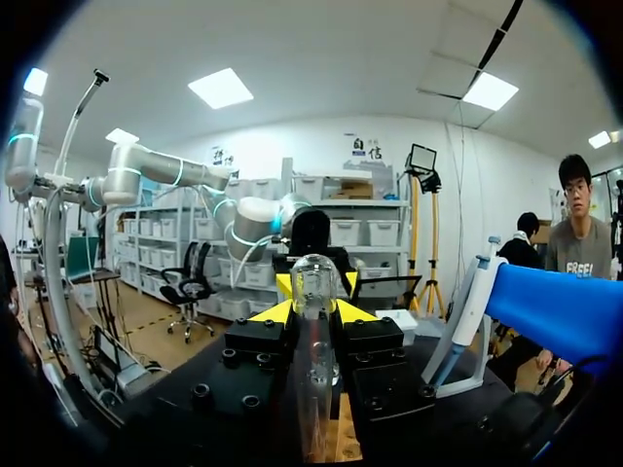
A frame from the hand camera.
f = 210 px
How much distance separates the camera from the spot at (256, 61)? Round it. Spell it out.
one hundred forty-one centimetres

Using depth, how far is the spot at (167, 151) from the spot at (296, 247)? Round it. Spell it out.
four hundred four centimetres

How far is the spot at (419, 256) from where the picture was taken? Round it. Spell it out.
two hundred fifteen centimetres

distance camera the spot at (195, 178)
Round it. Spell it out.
sixty-five centimetres

